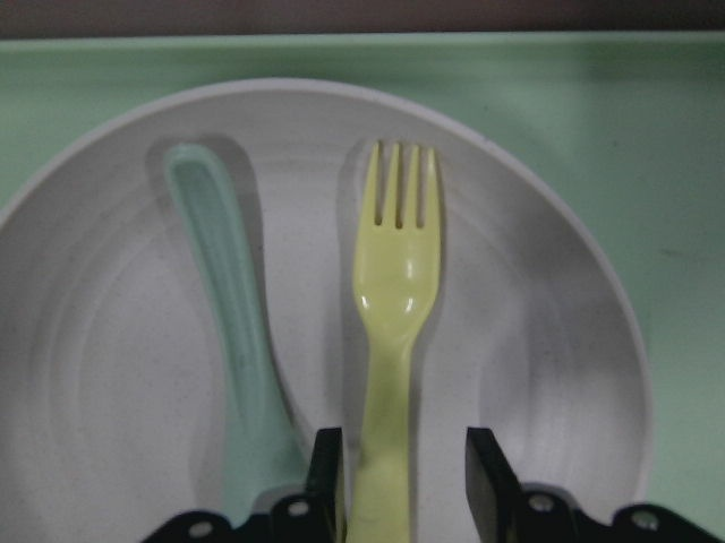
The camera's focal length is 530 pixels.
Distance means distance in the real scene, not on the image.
Euclidean distance pixel (519, 242) to pixel (563, 165) ... 2.7 cm
Euclidean distance pixel (641, 31) to pixel (443, 386) ... 11.9 cm
Euclidean distance pixel (599, 91) to pixel (393, 454) ... 12.1 cm
pixel (563, 165) observed depth ... 15.5 cm
